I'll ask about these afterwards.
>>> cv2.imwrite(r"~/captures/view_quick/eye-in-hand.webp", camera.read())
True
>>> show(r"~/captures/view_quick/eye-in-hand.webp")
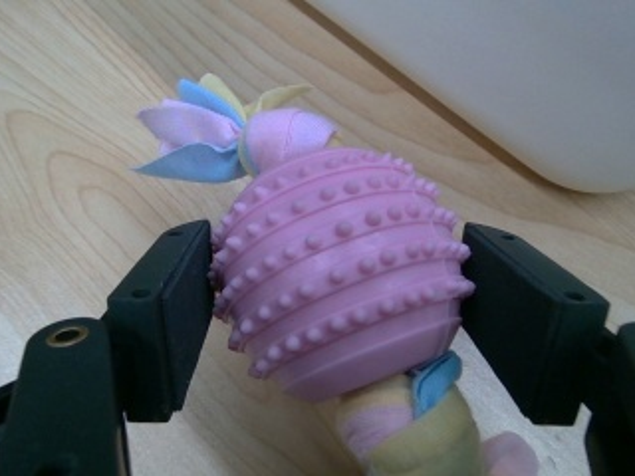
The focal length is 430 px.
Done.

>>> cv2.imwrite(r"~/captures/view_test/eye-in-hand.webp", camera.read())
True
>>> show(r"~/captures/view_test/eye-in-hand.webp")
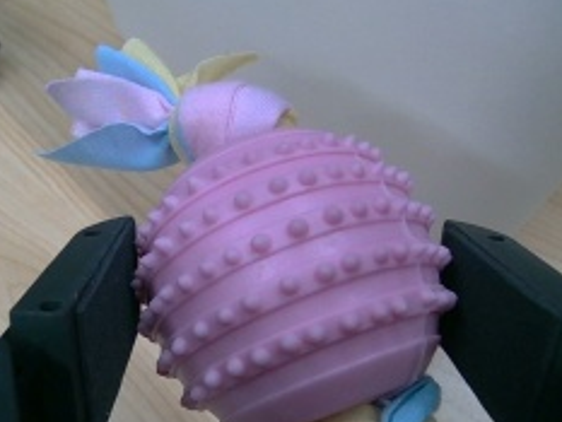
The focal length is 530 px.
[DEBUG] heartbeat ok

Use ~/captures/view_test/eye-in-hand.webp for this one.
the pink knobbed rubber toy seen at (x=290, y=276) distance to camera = 7 cm
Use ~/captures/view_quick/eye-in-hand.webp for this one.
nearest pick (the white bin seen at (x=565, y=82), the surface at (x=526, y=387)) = the surface at (x=526, y=387)
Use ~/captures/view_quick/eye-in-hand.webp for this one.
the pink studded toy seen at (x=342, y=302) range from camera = 7 cm
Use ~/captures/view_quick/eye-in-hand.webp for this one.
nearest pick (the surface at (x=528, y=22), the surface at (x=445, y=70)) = the surface at (x=528, y=22)
